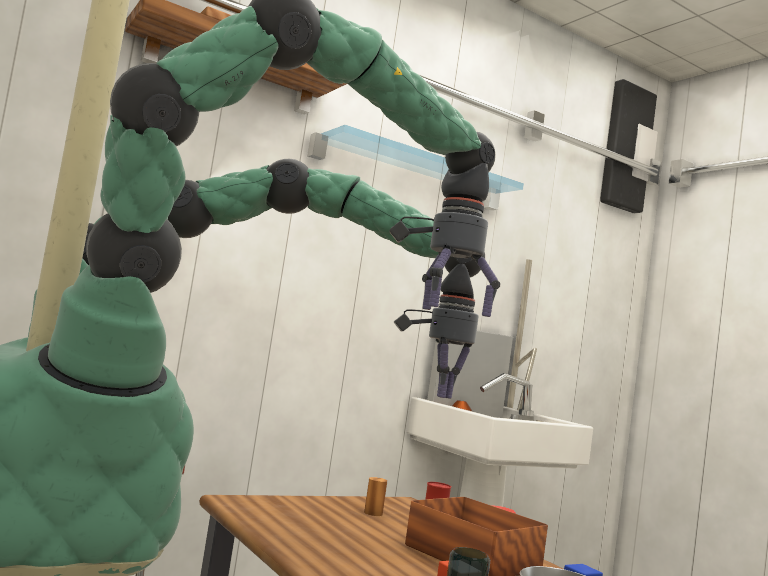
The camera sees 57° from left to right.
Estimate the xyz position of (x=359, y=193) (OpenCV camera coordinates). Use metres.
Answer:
(-0.044, -0.169, 1.273)

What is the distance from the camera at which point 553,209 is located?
3.104 m

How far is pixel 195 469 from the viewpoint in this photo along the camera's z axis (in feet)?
7.477

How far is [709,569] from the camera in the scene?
295.5cm

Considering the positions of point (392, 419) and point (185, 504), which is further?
point (392, 419)

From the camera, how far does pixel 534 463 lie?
8.045ft

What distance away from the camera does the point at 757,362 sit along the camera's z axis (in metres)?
2.928

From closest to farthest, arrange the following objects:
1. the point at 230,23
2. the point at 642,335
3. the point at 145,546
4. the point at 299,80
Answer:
1. the point at 230,23
2. the point at 145,546
3. the point at 299,80
4. the point at 642,335

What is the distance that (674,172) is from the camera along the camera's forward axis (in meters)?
3.314

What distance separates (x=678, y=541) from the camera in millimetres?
3091

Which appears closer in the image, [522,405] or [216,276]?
[216,276]

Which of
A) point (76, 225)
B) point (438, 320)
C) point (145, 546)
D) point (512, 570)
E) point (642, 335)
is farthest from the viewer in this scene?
point (642, 335)

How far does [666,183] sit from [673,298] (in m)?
0.574

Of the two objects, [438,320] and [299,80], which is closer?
[438,320]

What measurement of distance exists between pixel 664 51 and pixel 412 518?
2631 mm

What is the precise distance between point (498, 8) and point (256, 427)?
1.928 meters

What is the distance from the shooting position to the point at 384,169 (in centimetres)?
264.0

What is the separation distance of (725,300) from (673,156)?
2.558ft

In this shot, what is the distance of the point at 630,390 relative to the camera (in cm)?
339.2

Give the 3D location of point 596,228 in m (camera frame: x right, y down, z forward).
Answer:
(0.973, -0.272, 3.251)

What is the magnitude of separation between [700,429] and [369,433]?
150.8cm

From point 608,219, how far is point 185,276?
6.524 ft

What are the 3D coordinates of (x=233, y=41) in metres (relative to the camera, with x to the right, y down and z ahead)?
(-0.181, -0.297, 0.854)
